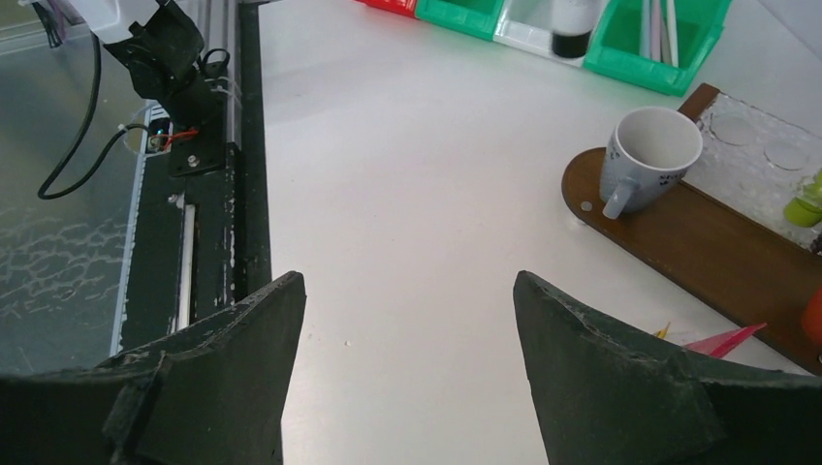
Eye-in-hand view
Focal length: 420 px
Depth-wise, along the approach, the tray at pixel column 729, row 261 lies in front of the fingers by 13.7 cm.
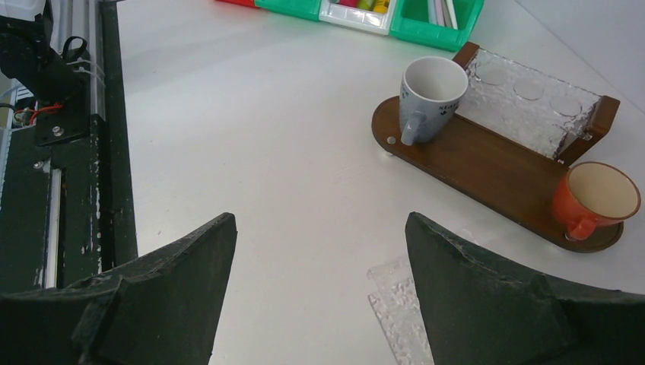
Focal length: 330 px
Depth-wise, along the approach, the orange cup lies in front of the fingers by 10.8 cm.
